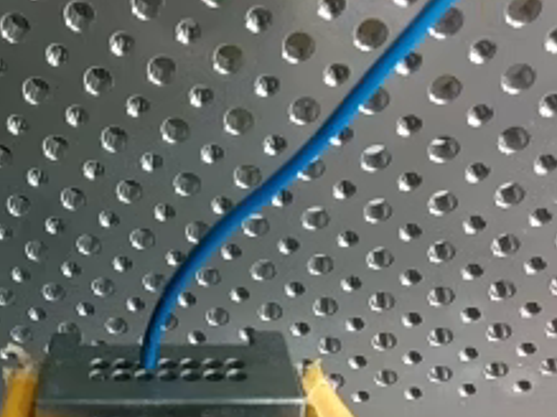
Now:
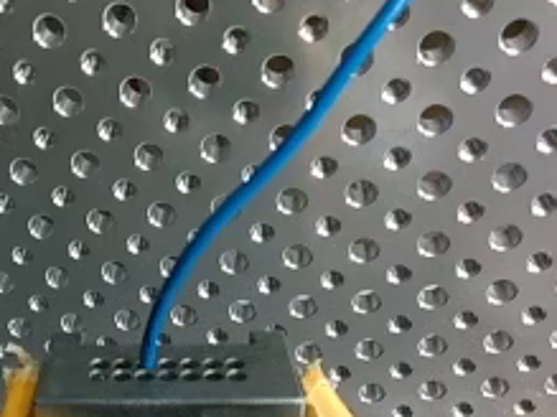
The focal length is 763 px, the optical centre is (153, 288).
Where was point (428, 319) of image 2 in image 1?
[439, 117]
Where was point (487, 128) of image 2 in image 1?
out of view
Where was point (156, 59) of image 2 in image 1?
out of view
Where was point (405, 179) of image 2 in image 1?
out of view
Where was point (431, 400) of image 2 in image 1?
[440, 216]
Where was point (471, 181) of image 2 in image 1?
out of view
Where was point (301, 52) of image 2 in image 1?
out of view
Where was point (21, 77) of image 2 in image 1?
out of view
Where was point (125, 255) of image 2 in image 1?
[109, 59]
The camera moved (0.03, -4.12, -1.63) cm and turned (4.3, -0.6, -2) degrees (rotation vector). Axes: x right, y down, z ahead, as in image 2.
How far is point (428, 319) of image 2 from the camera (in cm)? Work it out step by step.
Match in image 1: (439, 117)
Lens distortion: small
Without the rotation = (439, 117) rotated by (-4.3, 0.6, 2) degrees = (449, 186)
Disparity in y = 186 − 319 = -133 px
Pixels from centre = 186 − 288 = -102 px
Depth = (focal length × move down − pixels from centre × move ahead) / disparity = (763 × (-4.12) − (-102) × (-1.63)) / (-133) = (-3143.56 − 166.26) / (-133) = -3309.82 / (-133) = 24.9 cm
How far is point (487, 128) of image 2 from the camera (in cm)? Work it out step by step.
Match in image 1: out of view, so can't triangulate
Depth ≈ 21.2 cm
